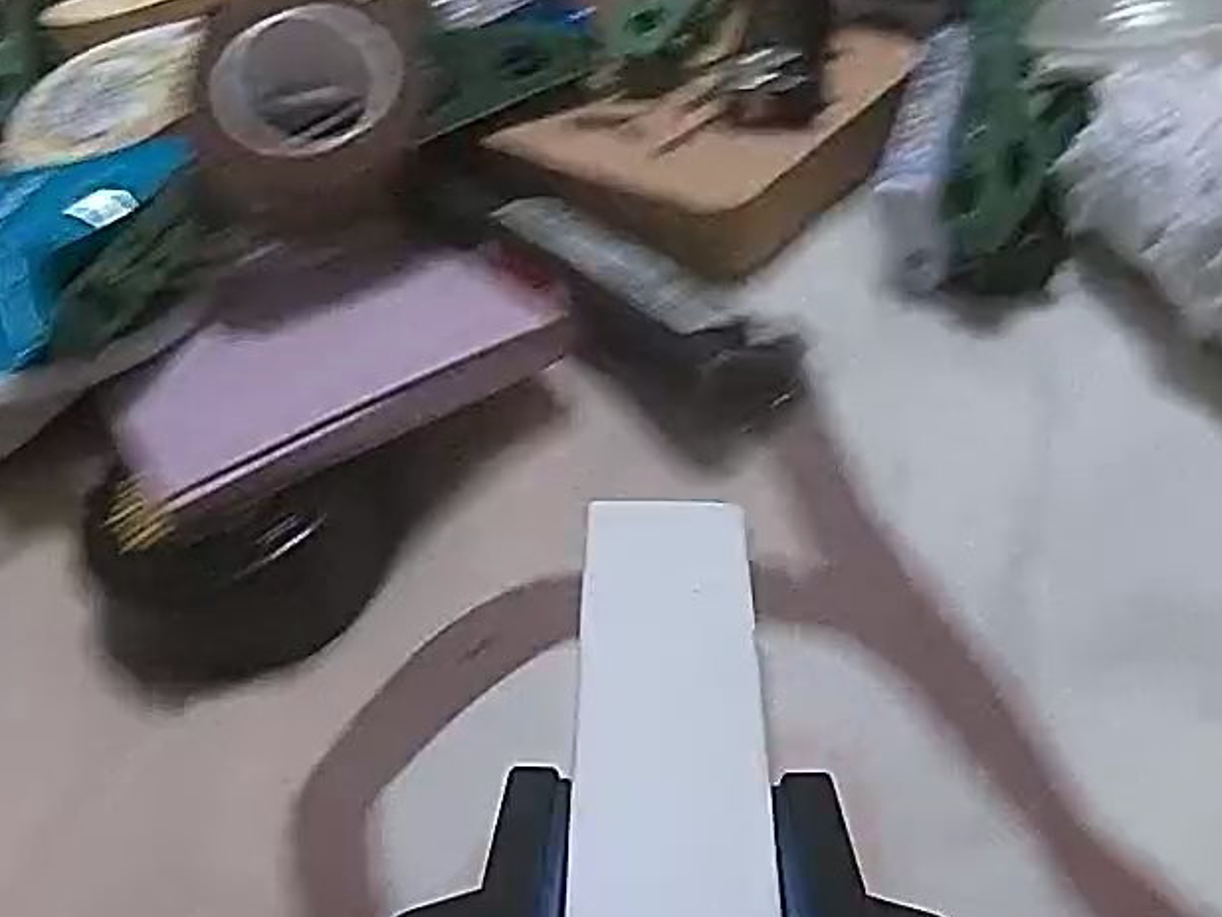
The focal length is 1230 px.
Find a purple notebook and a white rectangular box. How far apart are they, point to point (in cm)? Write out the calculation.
Purple notebook: pixel (313, 363), depth ~ 17.9 cm
White rectangular box: pixel (676, 864), depth ~ 10.6 cm
Gap in the image plane ~ 7.6 cm
Depth gap = 17.9 - 10.6 = 7.3 cm
Distance = sqrt(gap in the image plane**2 + depth gap**2) = sqrt(7.6**2 + 7.3**2) = 10.5 cm
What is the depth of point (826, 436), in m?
0.18
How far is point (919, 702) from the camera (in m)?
0.14
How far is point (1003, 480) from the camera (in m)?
0.17
